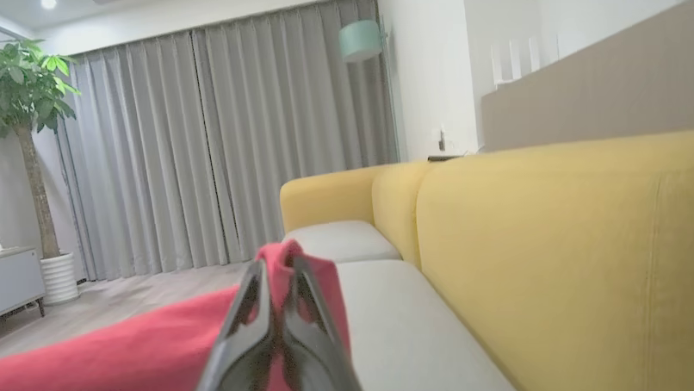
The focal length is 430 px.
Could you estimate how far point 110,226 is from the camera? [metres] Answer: It's 3.639 metres away.
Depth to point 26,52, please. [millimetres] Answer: Its depth is about 2837 millimetres.
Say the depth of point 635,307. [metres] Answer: Depth: 0.497 metres.
